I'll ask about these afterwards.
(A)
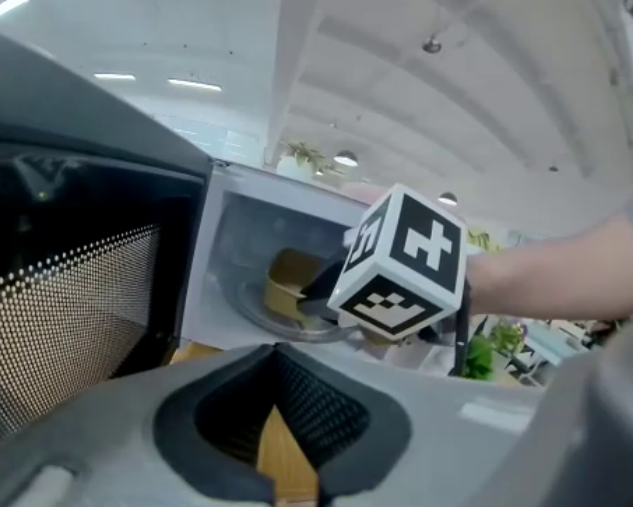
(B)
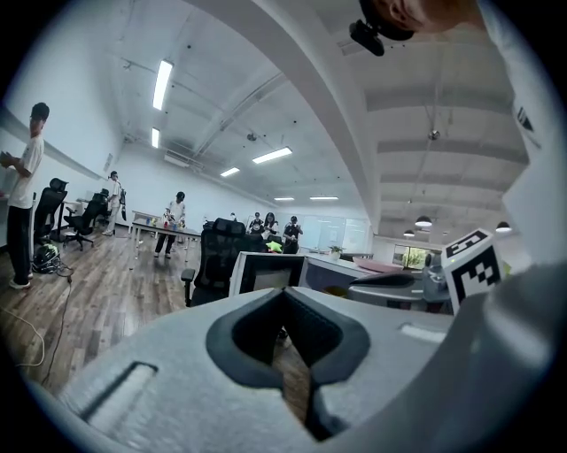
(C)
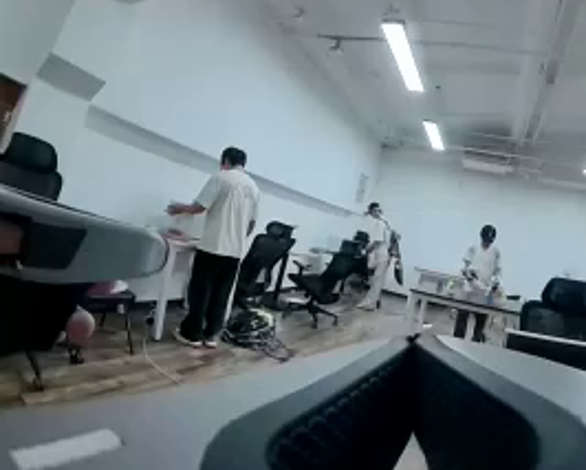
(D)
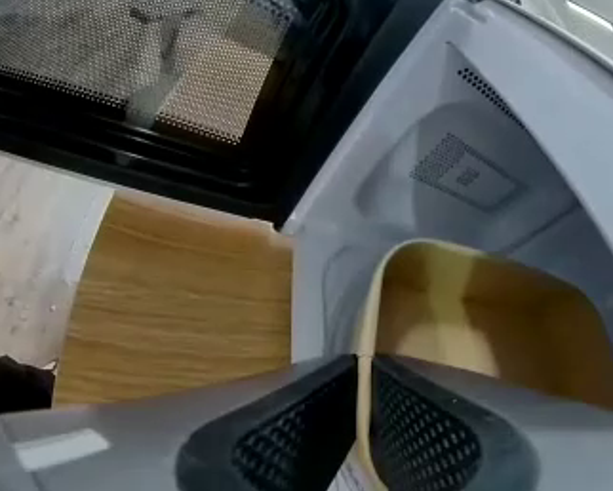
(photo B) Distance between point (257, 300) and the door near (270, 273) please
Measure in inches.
17.1

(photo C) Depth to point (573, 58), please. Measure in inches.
88.6

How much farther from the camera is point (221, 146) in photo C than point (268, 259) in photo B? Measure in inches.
108.2

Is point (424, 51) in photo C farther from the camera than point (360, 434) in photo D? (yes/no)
Yes

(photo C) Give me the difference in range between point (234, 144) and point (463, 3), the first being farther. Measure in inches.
43.4

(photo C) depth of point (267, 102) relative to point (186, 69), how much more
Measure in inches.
33.9

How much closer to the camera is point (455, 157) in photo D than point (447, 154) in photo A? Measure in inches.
164.3

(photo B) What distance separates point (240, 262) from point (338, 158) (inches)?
161.8

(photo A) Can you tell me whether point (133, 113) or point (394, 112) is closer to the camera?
point (133, 113)

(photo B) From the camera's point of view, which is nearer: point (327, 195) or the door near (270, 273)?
door near (270, 273)

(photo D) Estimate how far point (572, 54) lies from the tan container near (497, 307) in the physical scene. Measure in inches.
5.6

